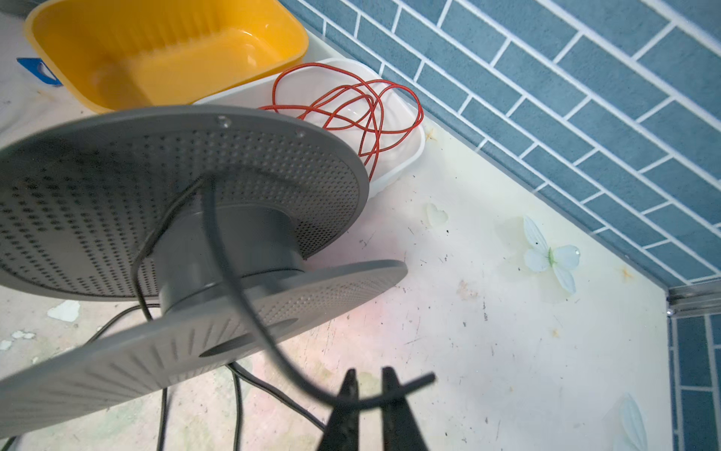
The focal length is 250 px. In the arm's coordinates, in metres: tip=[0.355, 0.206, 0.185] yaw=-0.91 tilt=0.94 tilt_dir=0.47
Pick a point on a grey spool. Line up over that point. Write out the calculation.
Grey spool: at (94, 177)
Where the gripper would land: (319, 373)
Gap right in the picture: about -0.100 m
Gap up in the picture: about 0.061 m
Picture right, in the arm's axes = (cos(yaw), sin(yaw)) = (cos(-0.91), sin(-0.91)) = (0.614, -0.790)
Picture up, in the arm's axes = (-sin(yaw), cos(yaw)) = (0.790, 0.614)
Move = gap right * picture right + gap up * picture up = -0.100 * (0.614, -0.790) + 0.061 * (0.790, 0.614) = (-0.013, 0.116) m
Goal = tip + move = (0.355, 0.206) + (-0.013, 0.116) = (0.342, 0.322) m
Distance to move = sqrt((-0.013)^2 + 0.116^2) = 0.117 m
Lined up before moving (within 0.02 m)? 0.117 >= 0.02, so no
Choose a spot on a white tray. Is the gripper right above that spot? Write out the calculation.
White tray: at (304, 85)
Where the gripper would land: (319, 373)
Gap right in the picture: about -0.045 m
Gap up in the picture: about 0.296 m
Picture right, in the arm's axes = (cos(yaw), sin(yaw)) = (cos(-0.91), sin(-0.91)) = (0.614, -0.790)
Picture up, in the arm's axes = (-sin(yaw), cos(yaw)) = (0.790, 0.614)
Move = gap right * picture right + gap up * picture up = -0.045 * (0.614, -0.790) + 0.296 * (0.790, 0.614) = (0.206, 0.217) m
Goal = tip + move = (0.355, 0.206) + (0.206, 0.217) = (0.561, 0.423) m
Distance to move = sqrt(0.206^2 + 0.217^2) = 0.299 m
Lined up (within 0.02 m)? 0.299 >= 0.02, so no
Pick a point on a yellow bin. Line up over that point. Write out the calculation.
Yellow bin: at (133, 53)
Where the gripper would land: (319, 373)
Gap right in the picture: about -0.249 m
Gap up in the picture: about 0.329 m
Picture right, in the arm's axes = (cos(yaw), sin(yaw)) = (cos(-0.91), sin(-0.91)) = (0.614, -0.790)
Picture up, in the arm's axes = (-sin(yaw), cos(yaw)) = (0.790, 0.614)
Move = gap right * picture right + gap up * picture up = -0.249 * (0.614, -0.790) + 0.329 * (0.790, 0.614) = (0.107, 0.399) m
Goal = tip + move = (0.355, 0.206) + (0.107, 0.399) = (0.462, 0.605) m
Distance to move = sqrt(0.107^2 + 0.399^2) = 0.413 m
Lined up before moving (within 0.02 m)? 0.413 >= 0.02, so no
